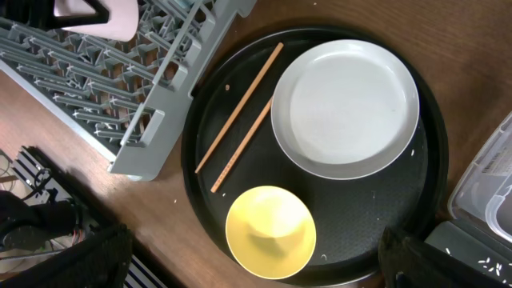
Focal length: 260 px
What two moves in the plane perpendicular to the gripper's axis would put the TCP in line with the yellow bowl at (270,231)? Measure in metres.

0.024 to the right; 0.205 down

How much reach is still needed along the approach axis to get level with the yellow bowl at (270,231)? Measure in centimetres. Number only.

22.1

